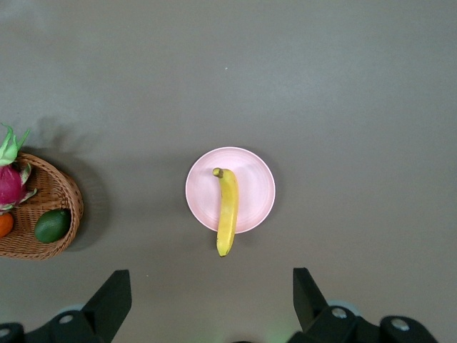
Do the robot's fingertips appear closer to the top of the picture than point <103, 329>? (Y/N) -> Y.
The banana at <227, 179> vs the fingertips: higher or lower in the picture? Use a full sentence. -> In the picture, the banana at <227, 179> appears higher than the fingertips.
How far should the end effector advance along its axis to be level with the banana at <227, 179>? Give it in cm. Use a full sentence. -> The banana at <227, 179> lies ahead of the gripper tips, along the gripper axis, by 39.9 cm.
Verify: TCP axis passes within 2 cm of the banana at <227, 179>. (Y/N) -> Y
